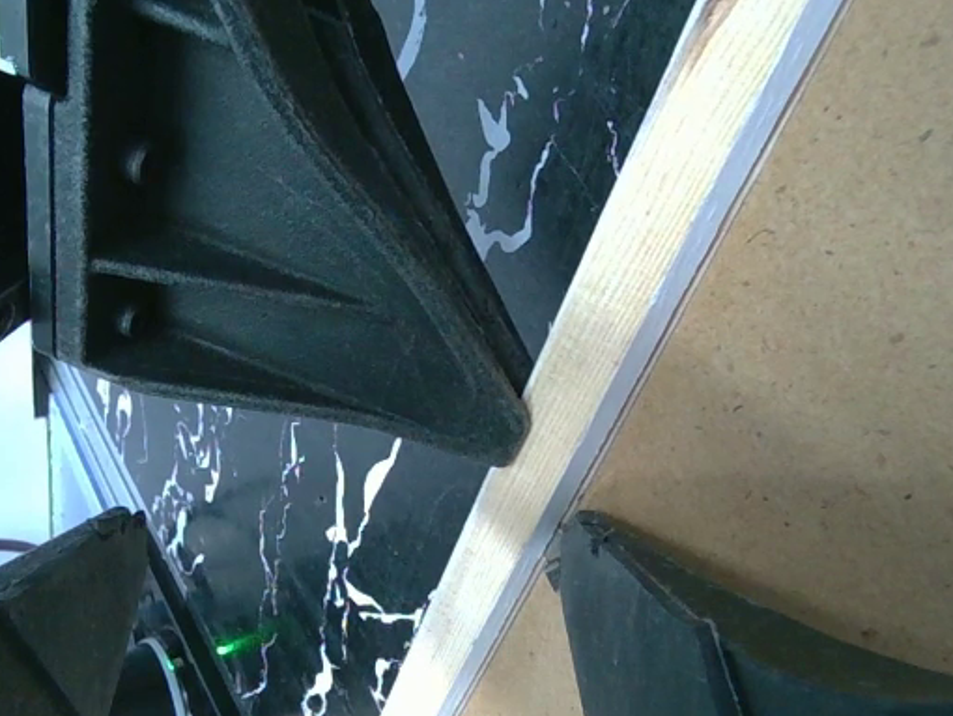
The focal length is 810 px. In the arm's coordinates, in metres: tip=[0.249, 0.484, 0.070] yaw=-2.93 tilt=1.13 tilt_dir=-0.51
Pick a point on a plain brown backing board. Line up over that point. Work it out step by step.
Plain brown backing board: pixel (896, 451)
Going straight down, the gripper lands at: (471, 499)
Gap right in the image ≈ 0.075 m
Gap up in the image ≈ 0.025 m
Image right, in the arm's axes = (cos(yaw), sin(yaw)) = (cos(-2.93), sin(-2.93)) = (-0.978, -0.210)
Image up, in the arm's axes = (-sin(yaw), cos(yaw)) = (0.210, -0.978)
Move = gap right · image right + gap up · image up = 0.075 · (-0.978, -0.210) + 0.025 · (0.210, -0.978) = (-0.068, -0.040) m
Target = tip + move = (0.249, 0.484) + (-0.068, -0.040) = (0.181, 0.444) m
Length of the move = √((-0.068)² + (-0.040)²) = 0.079 m
Lined up before moving (within 0.02 m)? 0.079 ≥ 0.02, so no
